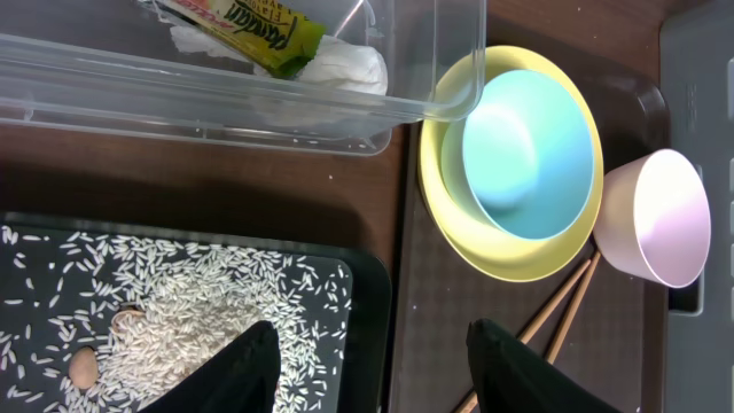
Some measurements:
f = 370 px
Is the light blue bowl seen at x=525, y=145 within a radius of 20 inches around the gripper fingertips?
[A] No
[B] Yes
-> B
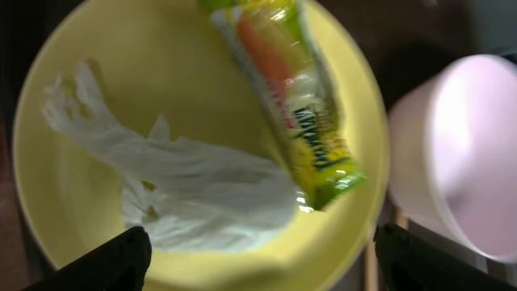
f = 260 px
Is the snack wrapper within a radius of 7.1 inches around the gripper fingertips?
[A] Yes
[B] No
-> A
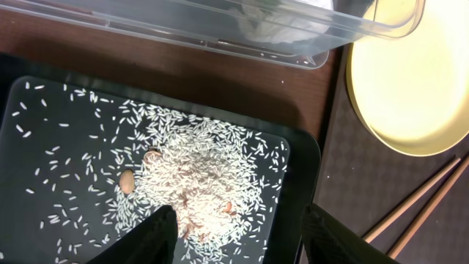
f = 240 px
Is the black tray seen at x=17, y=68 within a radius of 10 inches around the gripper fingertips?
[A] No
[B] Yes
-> B
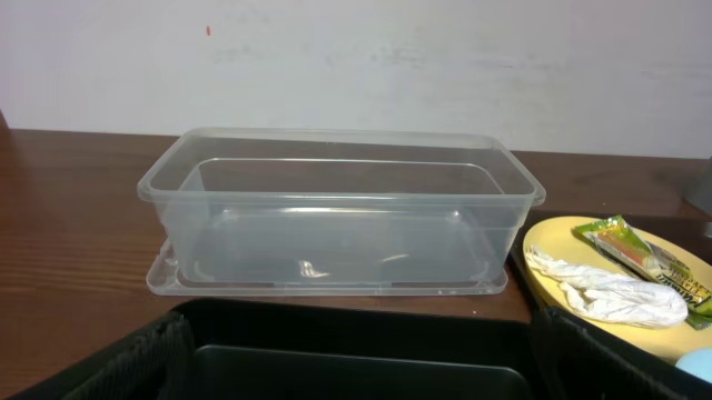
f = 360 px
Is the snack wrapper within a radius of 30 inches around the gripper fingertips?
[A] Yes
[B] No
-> A
